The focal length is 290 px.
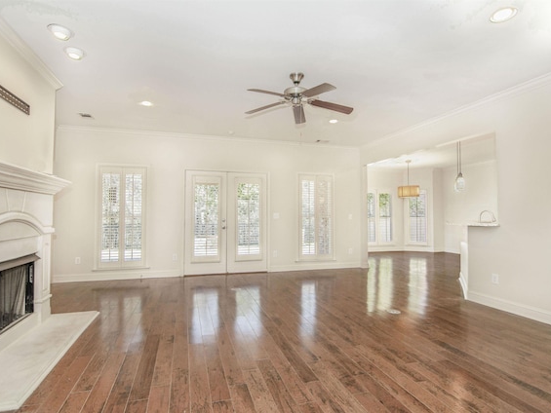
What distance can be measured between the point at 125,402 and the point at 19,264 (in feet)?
6.44

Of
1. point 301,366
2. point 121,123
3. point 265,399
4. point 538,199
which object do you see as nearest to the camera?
point 265,399

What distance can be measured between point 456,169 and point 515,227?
20.9 feet

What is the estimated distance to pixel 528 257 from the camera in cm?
365

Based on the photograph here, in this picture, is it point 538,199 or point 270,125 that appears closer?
point 538,199

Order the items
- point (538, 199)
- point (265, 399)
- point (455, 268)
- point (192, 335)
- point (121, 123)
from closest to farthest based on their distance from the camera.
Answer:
point (265, 399)
point (192, 335)
point (538, 199)
point (121, 123)
point (455, 268)

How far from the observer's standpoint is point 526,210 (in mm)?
3683

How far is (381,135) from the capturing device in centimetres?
605

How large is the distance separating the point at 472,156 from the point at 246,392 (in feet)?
27.3

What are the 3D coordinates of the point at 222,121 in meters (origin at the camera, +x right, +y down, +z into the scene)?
(-0.92, -1.47, 5.03)

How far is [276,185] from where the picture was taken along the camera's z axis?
6422 mm

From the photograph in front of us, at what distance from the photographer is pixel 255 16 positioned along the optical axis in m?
2.37

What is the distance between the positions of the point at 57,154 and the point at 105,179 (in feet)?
3.05

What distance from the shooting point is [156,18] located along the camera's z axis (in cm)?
239

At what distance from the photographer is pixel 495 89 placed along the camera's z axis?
149 inches

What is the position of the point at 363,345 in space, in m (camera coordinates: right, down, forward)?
(0.83, 1.31, 2.79)

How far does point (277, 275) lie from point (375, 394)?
4005mm

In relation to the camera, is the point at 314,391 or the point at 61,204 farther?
the point at 61,204

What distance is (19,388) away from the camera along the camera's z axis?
1989 mm

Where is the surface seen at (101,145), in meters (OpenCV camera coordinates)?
(-3.27, -1.15, 5.39)

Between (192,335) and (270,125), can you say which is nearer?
(192,335)

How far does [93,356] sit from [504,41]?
4.69 meters

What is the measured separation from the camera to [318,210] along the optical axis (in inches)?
263
